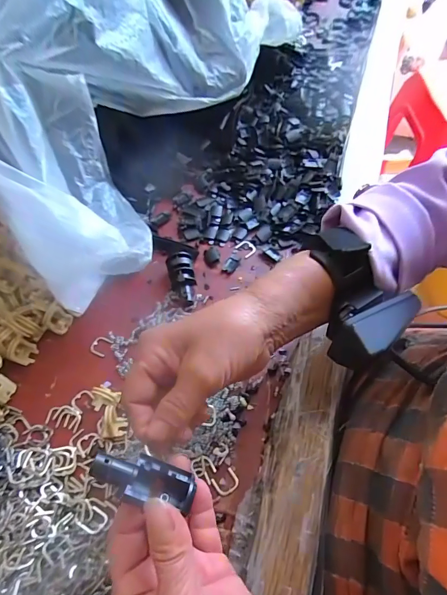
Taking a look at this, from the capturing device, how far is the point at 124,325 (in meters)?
0.343

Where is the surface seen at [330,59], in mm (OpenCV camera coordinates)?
(160, -347, 651)

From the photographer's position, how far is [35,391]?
11.70 inches

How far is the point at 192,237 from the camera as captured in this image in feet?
1.370

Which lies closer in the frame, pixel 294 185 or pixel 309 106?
pixel 294 185

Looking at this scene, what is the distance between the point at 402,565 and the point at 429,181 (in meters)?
0.239

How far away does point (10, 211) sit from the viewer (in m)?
0.277

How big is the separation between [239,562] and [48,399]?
8.02 inches

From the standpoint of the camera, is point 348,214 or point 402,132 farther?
point 402,132

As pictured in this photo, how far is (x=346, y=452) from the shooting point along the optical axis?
0.832 ft

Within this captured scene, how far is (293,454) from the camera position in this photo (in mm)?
262

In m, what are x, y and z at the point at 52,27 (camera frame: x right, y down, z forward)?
(-0.128, -0.190, 0.303)

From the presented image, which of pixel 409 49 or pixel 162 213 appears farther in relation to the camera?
pixel 409 49

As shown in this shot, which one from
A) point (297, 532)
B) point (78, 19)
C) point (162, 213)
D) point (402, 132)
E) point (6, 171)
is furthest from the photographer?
point (402, 132)

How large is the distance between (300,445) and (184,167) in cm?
36.3

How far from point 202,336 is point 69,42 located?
27.5 centimetres

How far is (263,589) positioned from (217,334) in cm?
17.0

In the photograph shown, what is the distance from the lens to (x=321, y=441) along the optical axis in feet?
0.880

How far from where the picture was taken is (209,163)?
49.3 centimetres

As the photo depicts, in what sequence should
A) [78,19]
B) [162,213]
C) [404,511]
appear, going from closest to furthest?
1. [404,511]
2. [78,19]
3. [162,213]

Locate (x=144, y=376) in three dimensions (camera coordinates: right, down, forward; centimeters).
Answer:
(-4.7, 4.9, 20.3)

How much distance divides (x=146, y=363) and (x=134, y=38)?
32.0 cm

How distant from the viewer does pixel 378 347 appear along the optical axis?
0.746 ft
